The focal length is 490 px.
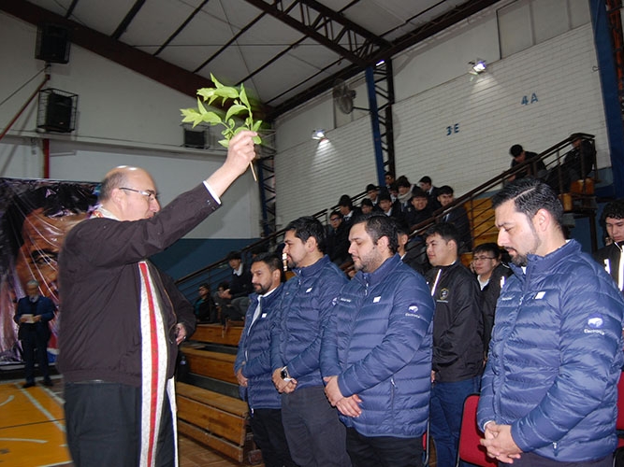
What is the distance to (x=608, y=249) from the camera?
3697mm

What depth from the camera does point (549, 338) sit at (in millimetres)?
1689

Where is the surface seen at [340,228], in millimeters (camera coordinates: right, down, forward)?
(565, -103, 9812)

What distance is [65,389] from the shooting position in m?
1.84

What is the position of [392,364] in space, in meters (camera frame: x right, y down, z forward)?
(0.38, 0.62, 2.30)

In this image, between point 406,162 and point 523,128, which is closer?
point 523,128

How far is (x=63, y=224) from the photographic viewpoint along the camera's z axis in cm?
1002

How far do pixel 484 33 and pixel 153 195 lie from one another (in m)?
9.01

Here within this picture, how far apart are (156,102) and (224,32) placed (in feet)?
10.1

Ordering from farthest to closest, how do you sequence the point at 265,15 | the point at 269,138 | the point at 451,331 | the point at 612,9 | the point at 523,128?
1. the point at 269,138
2. the point at 265,15
3. the point at 523,128
4. the point at 612,9
5. the point at 451,331

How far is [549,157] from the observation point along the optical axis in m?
8.11

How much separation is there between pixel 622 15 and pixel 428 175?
4.37 metres

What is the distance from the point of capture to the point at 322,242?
11.3 ft

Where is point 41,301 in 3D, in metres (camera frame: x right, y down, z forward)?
(-4.72, 1.19, 8.88)

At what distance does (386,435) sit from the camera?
2.32 meters

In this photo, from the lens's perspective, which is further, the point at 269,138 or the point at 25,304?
the point at 269,138

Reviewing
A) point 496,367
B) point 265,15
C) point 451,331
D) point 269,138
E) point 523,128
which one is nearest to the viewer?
point 496,367

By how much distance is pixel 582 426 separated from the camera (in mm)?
1648

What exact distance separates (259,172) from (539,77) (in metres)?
9.17

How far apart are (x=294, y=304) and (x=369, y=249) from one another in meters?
0.77

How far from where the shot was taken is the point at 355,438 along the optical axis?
8.11 ft

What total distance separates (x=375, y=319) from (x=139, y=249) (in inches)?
50.2
